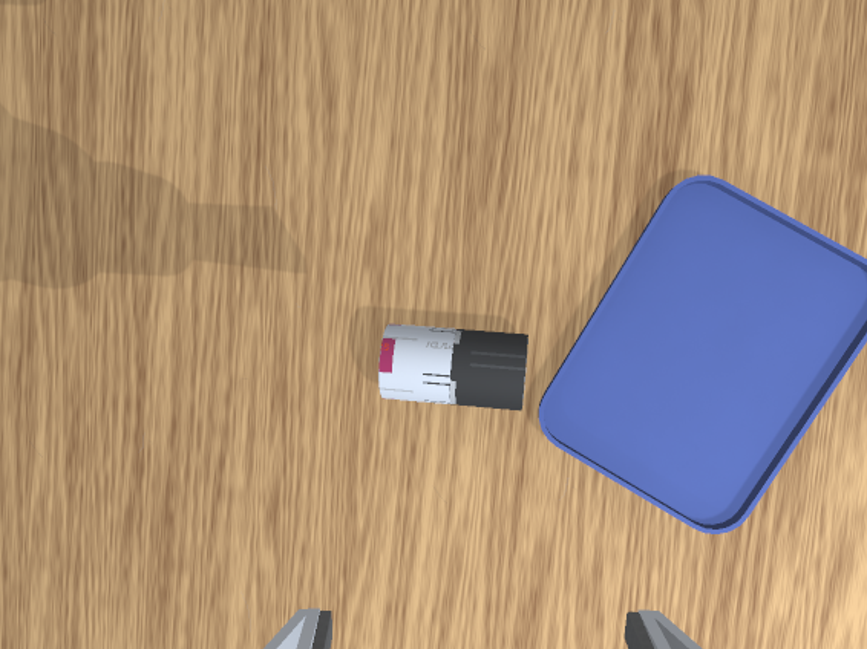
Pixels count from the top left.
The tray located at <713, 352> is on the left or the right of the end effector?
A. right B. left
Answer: A. right
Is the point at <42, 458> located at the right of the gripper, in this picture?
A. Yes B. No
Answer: B. No
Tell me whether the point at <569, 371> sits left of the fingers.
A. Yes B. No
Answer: B. No
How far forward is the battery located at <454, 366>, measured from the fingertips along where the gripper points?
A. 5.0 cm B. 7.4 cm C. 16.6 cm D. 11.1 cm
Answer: C. 16.6 cm
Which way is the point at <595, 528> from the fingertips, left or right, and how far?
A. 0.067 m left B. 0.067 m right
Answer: B. 0.067 m right
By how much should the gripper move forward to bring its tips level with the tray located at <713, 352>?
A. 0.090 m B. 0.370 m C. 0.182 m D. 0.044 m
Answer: C. 0.182 m
